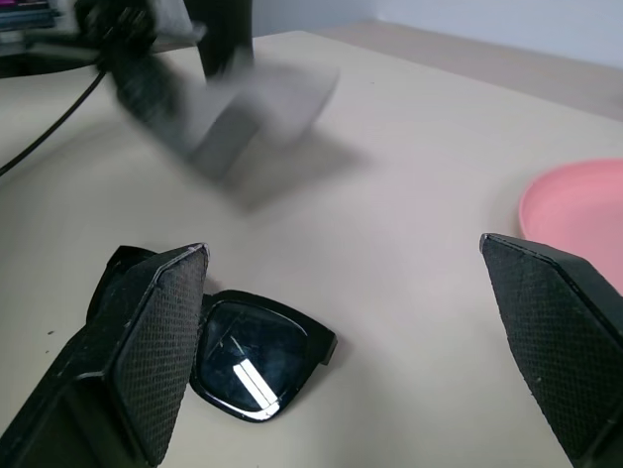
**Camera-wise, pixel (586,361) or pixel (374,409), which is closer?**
Pixel (586,361).

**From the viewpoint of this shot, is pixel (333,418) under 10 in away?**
Yes.

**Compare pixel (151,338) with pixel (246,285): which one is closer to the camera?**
Pixel (151,338).

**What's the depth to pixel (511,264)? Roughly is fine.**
3 in.

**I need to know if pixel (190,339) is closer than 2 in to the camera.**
No.

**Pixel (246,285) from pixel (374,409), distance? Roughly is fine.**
4 in.

